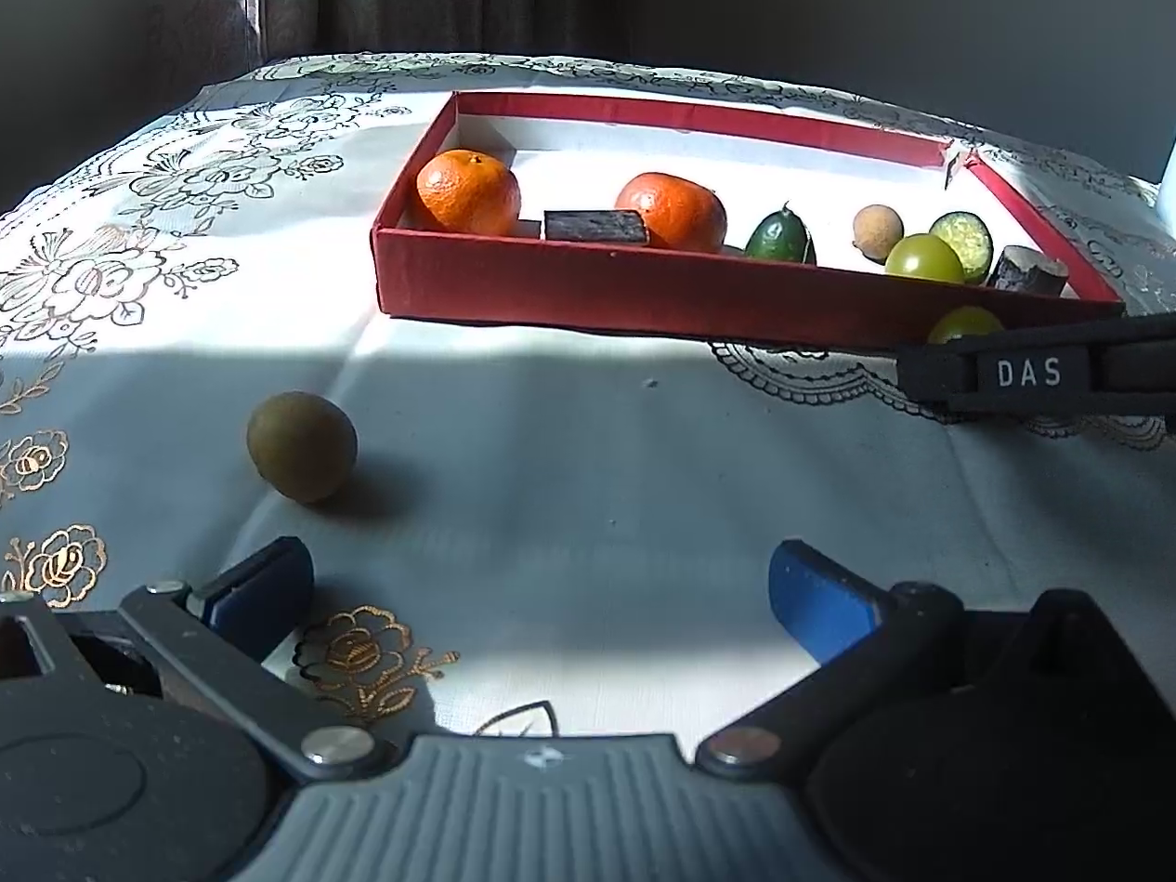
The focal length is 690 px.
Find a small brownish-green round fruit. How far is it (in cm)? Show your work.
Pixel: (300, 438)
Edge pixels: (261, 403), (342, 484)
Size in pixels = sqrt((342 - 261)^2 + (484 - 403)^2) = 115 px
True size ≈ 2.9 cm
Distance = focal length * true size / size in pixels = 690 * 2.9 / 115 = 17.4 cm
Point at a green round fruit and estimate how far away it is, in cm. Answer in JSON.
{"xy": [924, 257], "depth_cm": 24.3}
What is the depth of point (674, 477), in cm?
18.5
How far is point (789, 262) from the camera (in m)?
0.216
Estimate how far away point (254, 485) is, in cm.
17.4
